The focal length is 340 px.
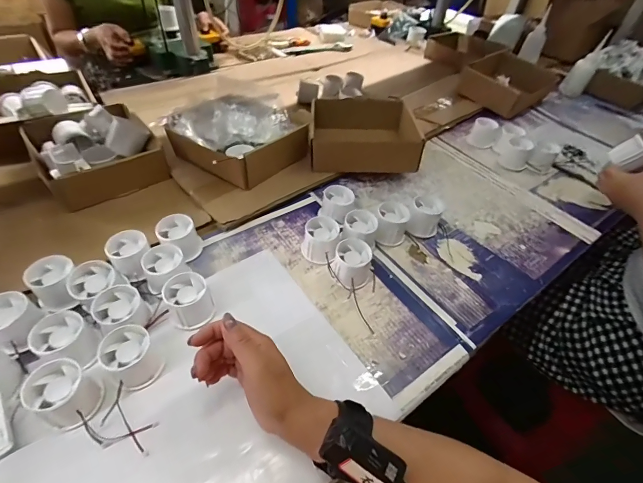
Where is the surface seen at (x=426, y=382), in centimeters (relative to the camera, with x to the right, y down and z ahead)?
(12.6, 16.9, 41.0)

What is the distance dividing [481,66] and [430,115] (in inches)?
10.12

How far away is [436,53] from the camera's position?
41.71 inches

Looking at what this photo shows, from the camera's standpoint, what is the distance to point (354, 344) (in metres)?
0.43

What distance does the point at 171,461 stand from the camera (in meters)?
0.34

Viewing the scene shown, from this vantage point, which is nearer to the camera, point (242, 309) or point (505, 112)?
point (242, 309)

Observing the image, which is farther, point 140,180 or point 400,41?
point 400,41

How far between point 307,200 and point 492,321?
0.35 metres

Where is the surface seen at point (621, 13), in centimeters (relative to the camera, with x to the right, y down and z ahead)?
(100.8, -76.6, 114.5)

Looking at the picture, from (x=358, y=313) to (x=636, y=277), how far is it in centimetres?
55.8

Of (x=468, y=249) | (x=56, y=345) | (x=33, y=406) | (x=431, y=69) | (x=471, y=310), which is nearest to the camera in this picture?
(x=33, y=406)

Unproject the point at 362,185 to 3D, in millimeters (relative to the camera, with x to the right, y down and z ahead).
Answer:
(81, -110, 670)

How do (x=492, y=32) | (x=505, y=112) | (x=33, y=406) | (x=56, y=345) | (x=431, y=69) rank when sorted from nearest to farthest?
(x=33, y=406), (x=56, y=345), (x=505, y=112), (x=431, y=69), (x=492, y=32)

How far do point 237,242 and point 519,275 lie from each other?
446 millimetres

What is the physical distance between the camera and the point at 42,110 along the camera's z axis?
647 millimetres

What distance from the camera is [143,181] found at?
0.61 m

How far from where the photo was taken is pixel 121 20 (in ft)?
3.65

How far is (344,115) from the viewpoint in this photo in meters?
0.84

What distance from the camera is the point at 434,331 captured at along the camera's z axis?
0.46 m

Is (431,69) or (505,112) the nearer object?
(505,112)

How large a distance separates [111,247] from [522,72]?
3.544 ft

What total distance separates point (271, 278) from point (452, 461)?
0.30 metres

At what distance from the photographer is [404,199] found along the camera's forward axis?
654mm
